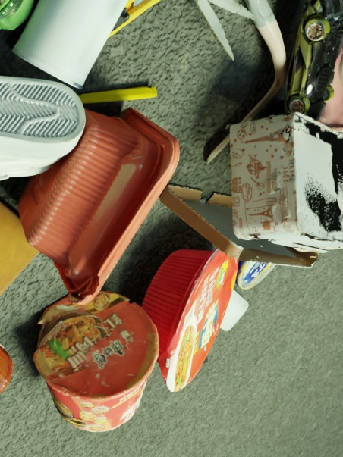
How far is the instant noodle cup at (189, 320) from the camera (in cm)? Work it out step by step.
Edge pixels: (220, 250), (167, 388)
Physical span ≈ 18.2 cm
Span in pixels = sqrt((220 - 167)^2 + (388 - 250)^2) = 148 px
Focal length ≈ 700 px
Depth = focal length * physical span / span in pixels = 700 * 18.2 / 148 = 86.1 cm
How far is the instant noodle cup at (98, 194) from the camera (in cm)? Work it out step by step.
Edge pixels: (174, 136), (70, 300)
Physical span ≈ 17.5 cm
Span in pixels = sqrt((174 - 70)^2 + (300 - 136)^2) = 194 px
Depth = focal length * physical span / span in pixels = 700 * 17.5 / 194 = 63.1 cm
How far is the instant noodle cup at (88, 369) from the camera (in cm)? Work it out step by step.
Edge pixels: (103, 290), (102, 431)
Physical span ≈ 16.0 cm
Span in pixels = sqrt((103 - 102)^2 + (431 - 290)^2) = 141 px
Depth = focal length * physical span / span in pixels = 700 * 16.0 / 141 = 79.4 cm
